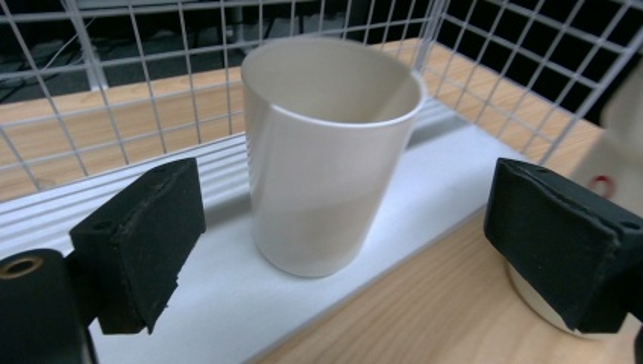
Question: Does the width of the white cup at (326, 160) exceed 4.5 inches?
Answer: Nope

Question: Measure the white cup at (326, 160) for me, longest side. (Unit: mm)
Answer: Around 111 millimeters long.

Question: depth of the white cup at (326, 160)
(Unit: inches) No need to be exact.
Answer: Looks like 4 inches.

